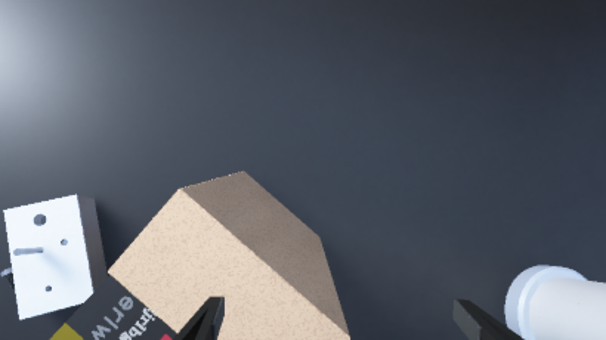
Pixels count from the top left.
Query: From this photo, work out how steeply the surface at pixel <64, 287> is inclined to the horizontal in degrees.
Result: 0
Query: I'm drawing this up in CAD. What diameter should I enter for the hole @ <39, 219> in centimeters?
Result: 0.9
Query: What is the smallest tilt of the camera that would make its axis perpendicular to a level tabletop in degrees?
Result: 14
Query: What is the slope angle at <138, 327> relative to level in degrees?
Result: 0
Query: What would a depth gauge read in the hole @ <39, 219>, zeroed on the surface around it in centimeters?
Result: 1.3
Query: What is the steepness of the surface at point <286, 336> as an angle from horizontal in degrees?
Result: 15
